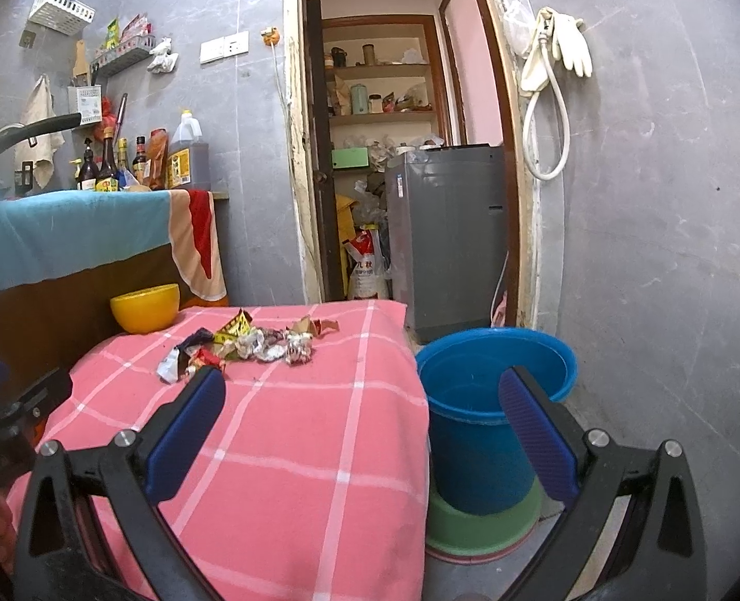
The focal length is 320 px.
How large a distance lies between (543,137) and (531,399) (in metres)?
1.027

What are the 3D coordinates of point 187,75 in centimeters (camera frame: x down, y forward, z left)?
(-71.7, 70.8, 58.8)

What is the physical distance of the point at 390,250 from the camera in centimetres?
173.4

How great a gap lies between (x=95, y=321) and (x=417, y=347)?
1.257m

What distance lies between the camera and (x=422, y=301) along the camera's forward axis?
1.358m

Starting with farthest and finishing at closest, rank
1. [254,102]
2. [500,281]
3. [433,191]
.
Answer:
[500,281] > [433,191] > [254,102]

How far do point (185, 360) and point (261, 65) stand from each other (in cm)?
88.2

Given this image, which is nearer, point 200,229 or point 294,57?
point 200,229

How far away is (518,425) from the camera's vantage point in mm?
92

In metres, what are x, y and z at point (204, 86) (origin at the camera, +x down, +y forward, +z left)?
(-0.664, 0.728, 0.518)

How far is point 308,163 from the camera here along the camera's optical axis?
860 mm

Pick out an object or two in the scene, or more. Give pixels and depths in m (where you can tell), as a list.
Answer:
- green basin (478, 526): 0.448 m
- wrappers (250, 344): 0.372 m
- blue bucket (493, 401)

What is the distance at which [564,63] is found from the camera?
20.10 inches

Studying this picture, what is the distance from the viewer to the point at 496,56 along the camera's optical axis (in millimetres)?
795

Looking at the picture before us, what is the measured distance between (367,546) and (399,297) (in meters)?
1.535

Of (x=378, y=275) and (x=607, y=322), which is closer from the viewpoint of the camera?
(x=607, y=322)

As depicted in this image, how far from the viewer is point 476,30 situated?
114.7 centimetres

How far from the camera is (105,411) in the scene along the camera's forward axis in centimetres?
24.0
